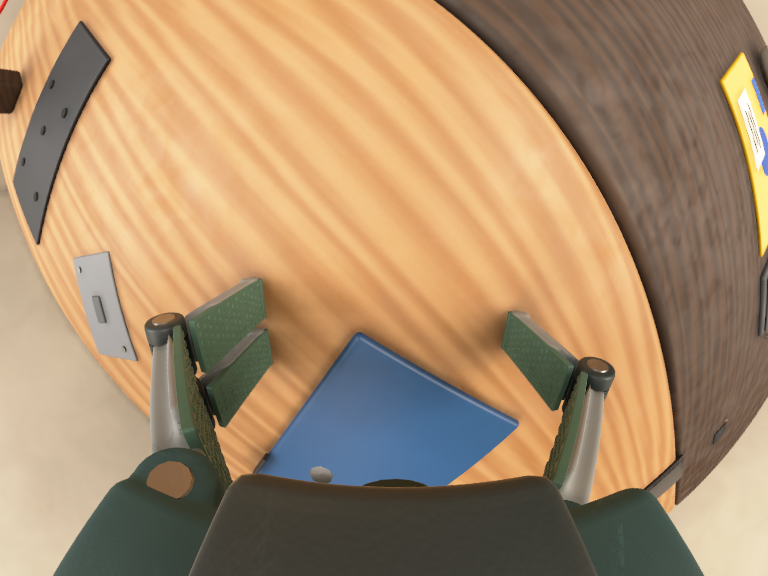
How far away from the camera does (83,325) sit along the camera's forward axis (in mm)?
185

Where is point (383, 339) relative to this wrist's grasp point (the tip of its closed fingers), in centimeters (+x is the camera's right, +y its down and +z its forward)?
(-0.2, 0.6, 0.6)

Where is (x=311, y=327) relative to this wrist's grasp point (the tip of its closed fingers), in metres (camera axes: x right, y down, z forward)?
(-0.047, -0.001, 0.004)

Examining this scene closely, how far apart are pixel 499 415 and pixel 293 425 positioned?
153mm

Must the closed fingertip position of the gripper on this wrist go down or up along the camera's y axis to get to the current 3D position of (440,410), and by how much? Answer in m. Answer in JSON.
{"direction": "down", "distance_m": 0.059}

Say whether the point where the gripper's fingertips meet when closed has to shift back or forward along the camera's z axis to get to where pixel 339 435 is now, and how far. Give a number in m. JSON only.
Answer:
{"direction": "forward", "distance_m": 0.022}

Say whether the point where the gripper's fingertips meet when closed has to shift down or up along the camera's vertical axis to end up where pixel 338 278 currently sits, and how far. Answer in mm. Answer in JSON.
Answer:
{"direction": "up", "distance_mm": 31}

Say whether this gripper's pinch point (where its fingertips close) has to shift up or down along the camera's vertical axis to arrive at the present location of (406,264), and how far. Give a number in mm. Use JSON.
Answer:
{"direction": "up", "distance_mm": 39}

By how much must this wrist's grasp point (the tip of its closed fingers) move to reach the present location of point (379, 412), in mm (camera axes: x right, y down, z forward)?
(-4, 60, 14)

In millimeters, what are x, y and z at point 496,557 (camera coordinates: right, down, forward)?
(8, 19, 14)

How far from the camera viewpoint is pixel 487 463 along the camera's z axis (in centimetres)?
21.8

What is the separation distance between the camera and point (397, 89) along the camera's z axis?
13.6 centimetres

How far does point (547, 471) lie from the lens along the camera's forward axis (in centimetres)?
7.1

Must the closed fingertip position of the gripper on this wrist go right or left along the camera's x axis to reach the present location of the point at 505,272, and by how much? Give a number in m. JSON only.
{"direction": "right", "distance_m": 0.072}

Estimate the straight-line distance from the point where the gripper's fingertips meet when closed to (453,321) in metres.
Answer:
0.042

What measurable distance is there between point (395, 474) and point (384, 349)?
4.85 inches

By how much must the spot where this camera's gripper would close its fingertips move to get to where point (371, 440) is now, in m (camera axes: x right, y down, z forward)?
(-0.011, 0.087, 0.023)

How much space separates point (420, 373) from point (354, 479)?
12.5cm

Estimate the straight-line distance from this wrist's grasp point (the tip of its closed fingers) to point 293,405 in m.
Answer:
0.095

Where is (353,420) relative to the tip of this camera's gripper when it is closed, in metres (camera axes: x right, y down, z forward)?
(-0.023, 0.068, 0.017)
